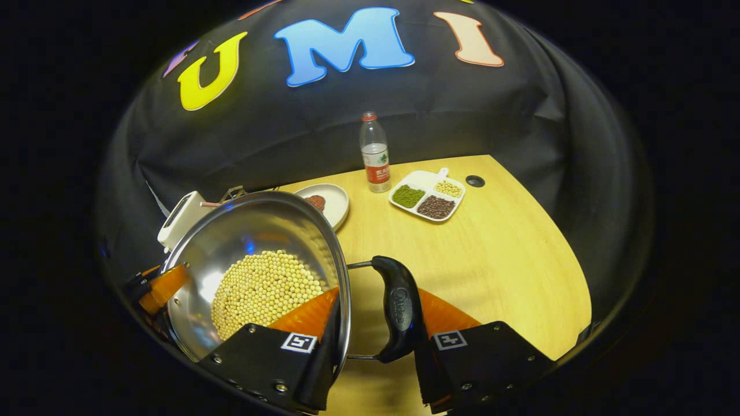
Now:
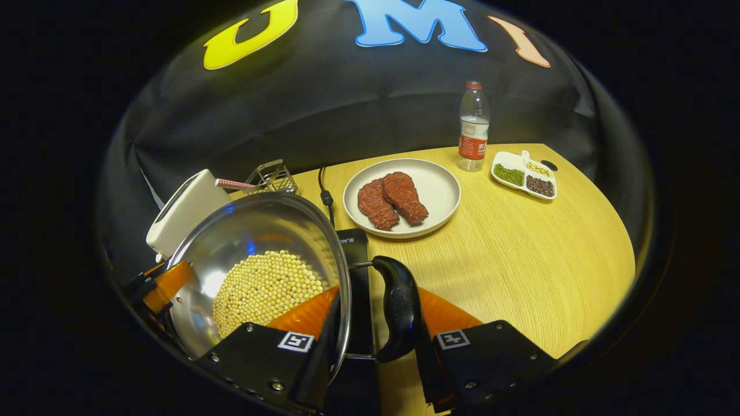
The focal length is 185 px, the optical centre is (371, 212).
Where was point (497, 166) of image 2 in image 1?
[402, 187]
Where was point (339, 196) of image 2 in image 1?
hidden
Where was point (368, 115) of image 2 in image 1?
[303, 147]
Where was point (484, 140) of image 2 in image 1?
[382, 166]
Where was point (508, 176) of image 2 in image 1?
[406, 197]
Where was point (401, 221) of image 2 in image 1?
hidden
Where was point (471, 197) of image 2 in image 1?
[361, 216]
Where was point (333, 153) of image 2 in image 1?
[285, 176]
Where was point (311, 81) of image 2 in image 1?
[260, 123]
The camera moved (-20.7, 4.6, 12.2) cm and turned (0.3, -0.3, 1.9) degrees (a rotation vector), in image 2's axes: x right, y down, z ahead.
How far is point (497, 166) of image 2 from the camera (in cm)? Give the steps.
Same point in image 1: (402, 187)
Lens distortion: too large to triangulate
Depth by eye ≈ 34.0 cm
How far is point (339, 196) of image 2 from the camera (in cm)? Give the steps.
Same point in image 1: hidden, so can't triangulate
Depth by eye ≈ 38.0 cm
